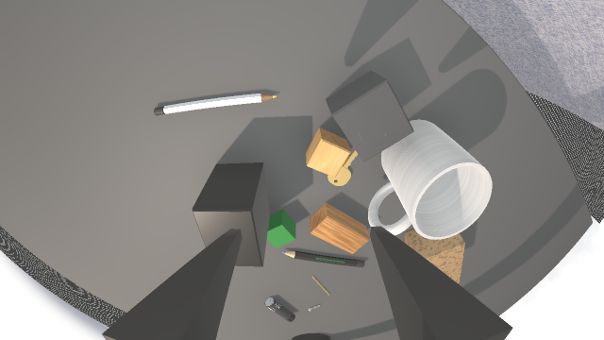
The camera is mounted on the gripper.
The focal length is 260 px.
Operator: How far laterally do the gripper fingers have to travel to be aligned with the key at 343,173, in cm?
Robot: 4.0 cm to the right
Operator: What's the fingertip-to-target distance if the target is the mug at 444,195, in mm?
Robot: around 163 mm
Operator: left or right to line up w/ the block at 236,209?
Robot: left
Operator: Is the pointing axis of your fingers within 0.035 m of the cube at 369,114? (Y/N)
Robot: N
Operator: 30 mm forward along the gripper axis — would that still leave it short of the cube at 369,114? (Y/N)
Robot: Y
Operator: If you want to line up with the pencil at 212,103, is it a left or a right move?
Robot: left
